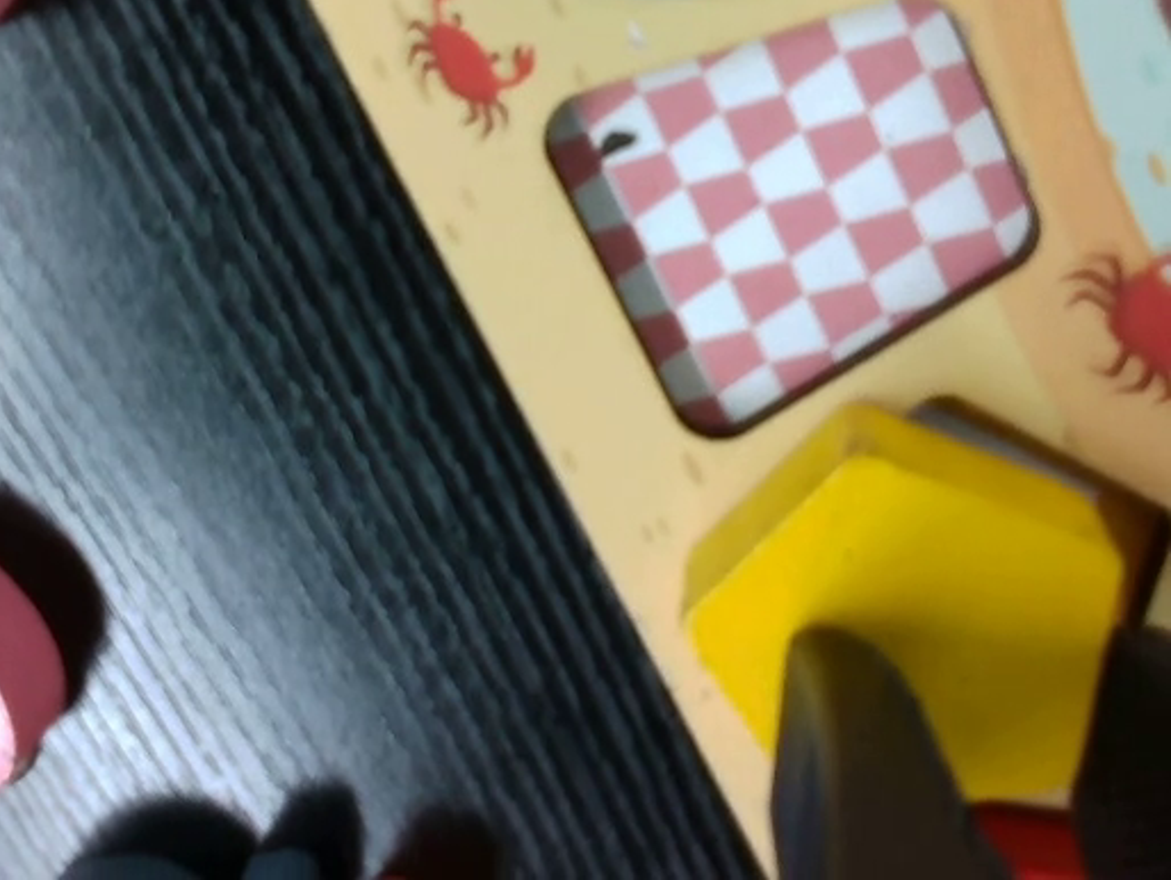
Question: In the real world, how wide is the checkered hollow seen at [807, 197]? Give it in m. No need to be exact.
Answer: About 0.03 m.

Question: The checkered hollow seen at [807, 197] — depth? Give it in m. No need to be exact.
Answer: About 0.12 m.

